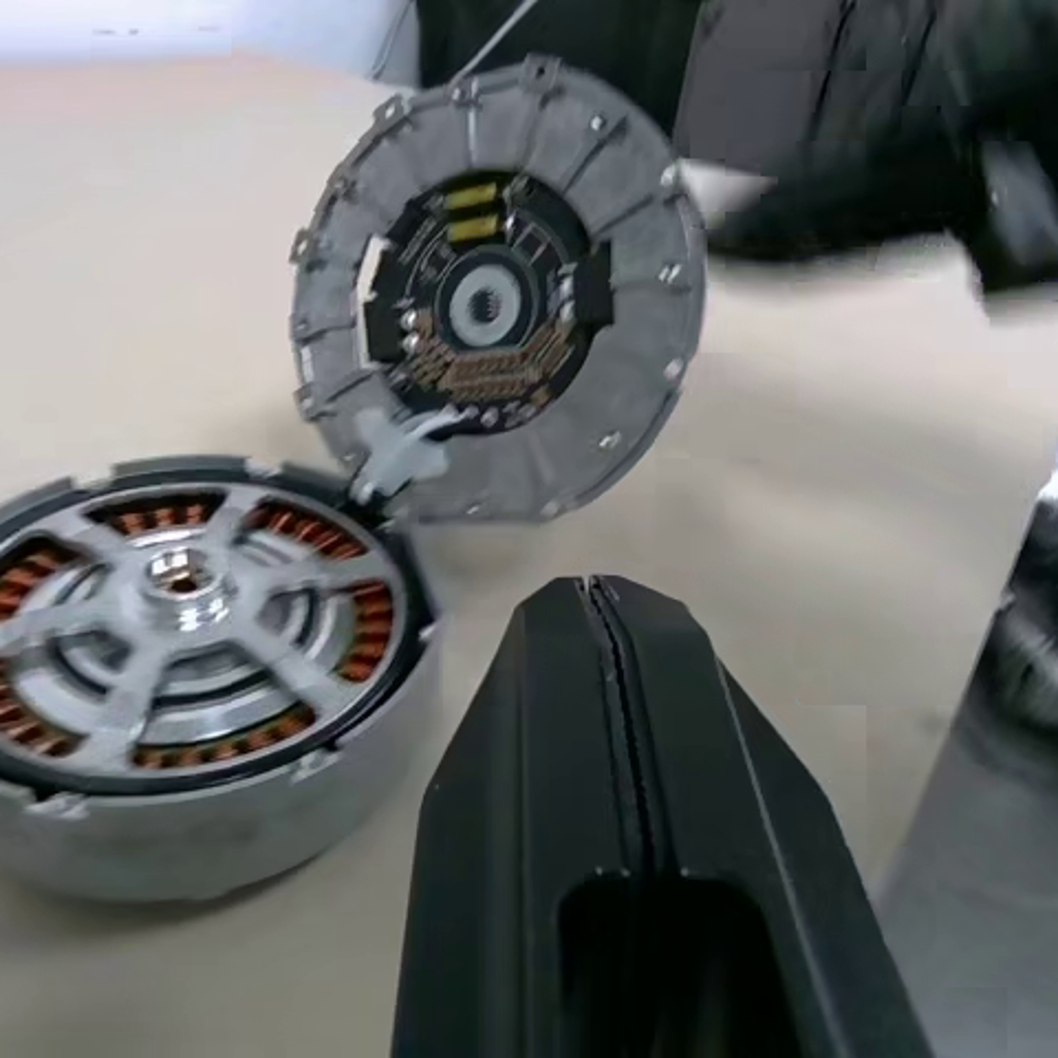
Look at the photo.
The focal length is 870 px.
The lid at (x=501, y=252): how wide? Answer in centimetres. 9.0 centimetres
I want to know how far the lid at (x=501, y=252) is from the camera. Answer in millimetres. 183 millimetres
